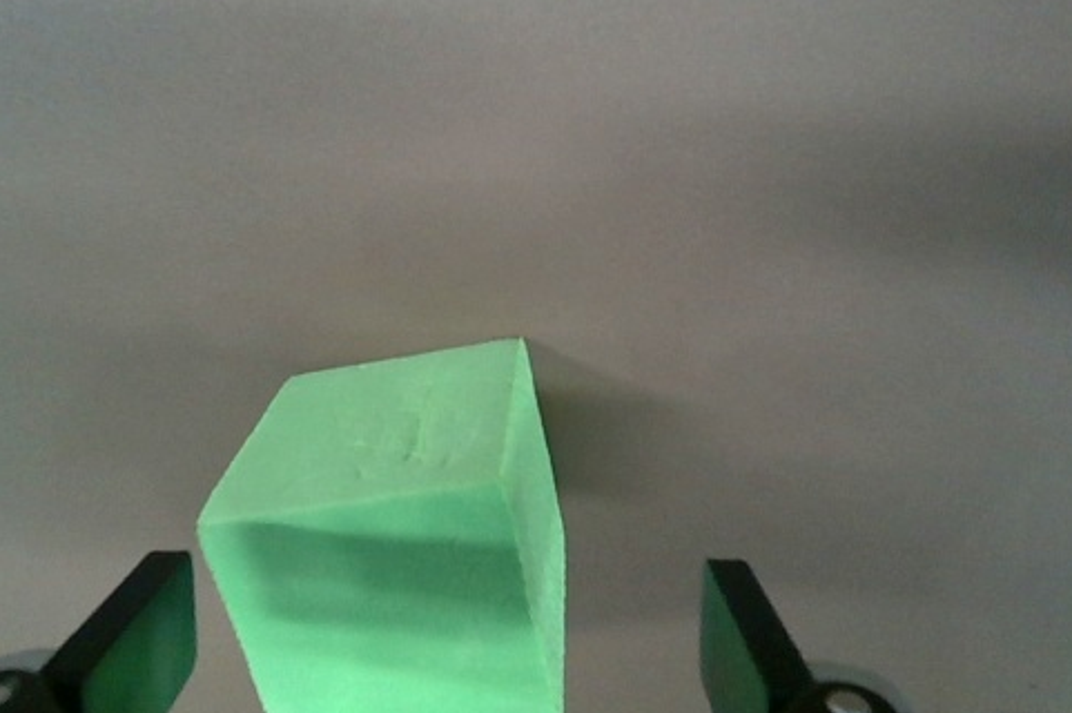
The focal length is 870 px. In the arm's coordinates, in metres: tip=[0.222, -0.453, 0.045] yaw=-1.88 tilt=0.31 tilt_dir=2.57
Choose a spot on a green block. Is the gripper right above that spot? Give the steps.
Green block: at (386, 544)
Where the gripper would land: (449, 601)
Error right in the picture ~ -0.010 m
Error up in the picture ~ 0.018 m
Picture right, in the arm's axes = (cos(yaw), sin(yaw)) = (cos(-1.88), sin(-1.88)) = (-0.304, -0.953)
Picture up, in the arm's axes = (-sin(yaw), cos(yaw)) = (0.953, -0.304)
Move = error right * picture right + error up * picture up = -0.010 * (-0.304, -0.953) + 0.018 * (0.953, -0.304) = (0.020, 0.004) m
Target = tip + move = (0.222, -0.453) + (0.020, 0.004) = (0.242, -0.449) m
Distance to move = sqrt(0.020**2 + 0.004**2) = 0.02040 m
Lined up (within 0.02 m)? 0.02040 >= 0.02, so no
